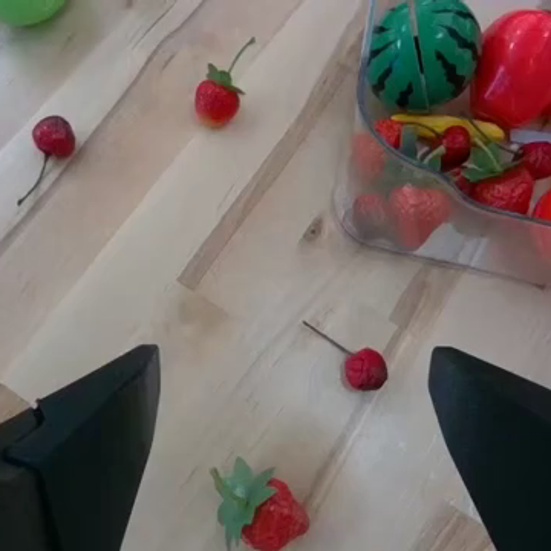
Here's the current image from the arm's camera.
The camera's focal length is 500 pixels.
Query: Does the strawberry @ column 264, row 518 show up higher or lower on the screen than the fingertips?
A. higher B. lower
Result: B.
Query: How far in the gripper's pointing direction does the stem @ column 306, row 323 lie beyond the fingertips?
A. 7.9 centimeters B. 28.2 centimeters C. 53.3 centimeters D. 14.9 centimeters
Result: D.
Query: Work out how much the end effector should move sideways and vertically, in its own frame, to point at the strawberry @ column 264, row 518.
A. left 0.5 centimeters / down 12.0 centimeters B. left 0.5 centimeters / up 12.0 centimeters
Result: A.
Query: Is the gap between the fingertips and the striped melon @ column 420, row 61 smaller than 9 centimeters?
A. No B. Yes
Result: A.
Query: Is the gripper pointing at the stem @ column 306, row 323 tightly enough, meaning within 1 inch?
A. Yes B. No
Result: B.
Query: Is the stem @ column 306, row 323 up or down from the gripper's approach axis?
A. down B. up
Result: A.
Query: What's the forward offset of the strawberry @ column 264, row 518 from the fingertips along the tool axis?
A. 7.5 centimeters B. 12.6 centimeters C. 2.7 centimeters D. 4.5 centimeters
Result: A.
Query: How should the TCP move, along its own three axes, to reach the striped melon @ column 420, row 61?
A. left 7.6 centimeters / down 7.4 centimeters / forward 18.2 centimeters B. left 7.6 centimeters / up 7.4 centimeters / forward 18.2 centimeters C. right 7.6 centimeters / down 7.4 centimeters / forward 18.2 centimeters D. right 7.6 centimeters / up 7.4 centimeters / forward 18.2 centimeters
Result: D.
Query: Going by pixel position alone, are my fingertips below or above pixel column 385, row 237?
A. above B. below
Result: B.
